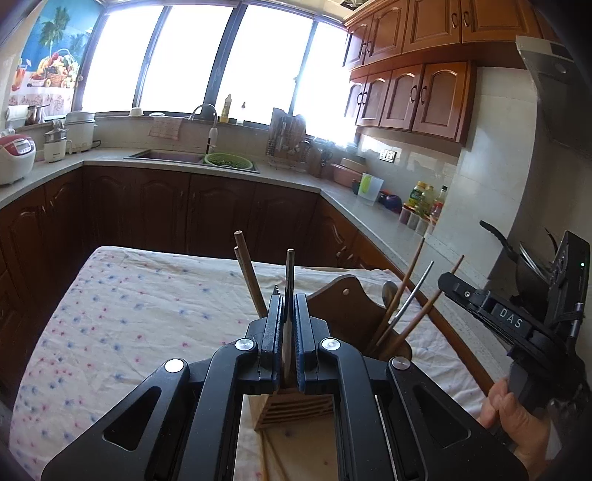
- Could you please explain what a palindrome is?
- A palindrome is a word or phrase that reads the same forwards and backwards, such as "level".
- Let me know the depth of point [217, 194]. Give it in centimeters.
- It's about 114.5 centimeters away.
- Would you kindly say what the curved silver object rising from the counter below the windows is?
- It is a kitchen faucet.
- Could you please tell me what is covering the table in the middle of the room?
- A white patterned cloth.
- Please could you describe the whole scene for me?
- This is a kitchen with reddish-brown wooden cabinets, a pale countertop running around the walls and bright windows above the sink. In the foreground, a wooden holder with several sticks or utensils stands on a table covered with a patterned cloth. Black gripper jaws reach in from the bottom, and a hand holds a black device on the right.
